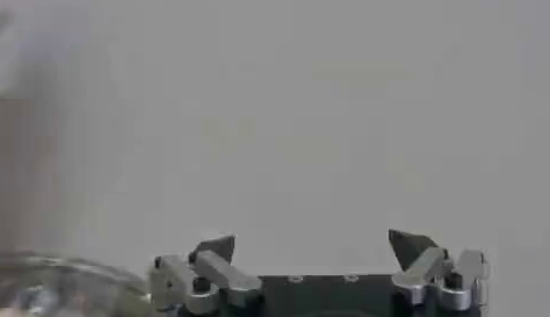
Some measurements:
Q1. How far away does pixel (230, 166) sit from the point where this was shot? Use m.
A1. Maybe 0.649 m.

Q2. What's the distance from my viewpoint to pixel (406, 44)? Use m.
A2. Roughly 0.492 m from the viewpoint.

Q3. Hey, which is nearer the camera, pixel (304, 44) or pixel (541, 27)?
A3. That's pixel (541, 27).

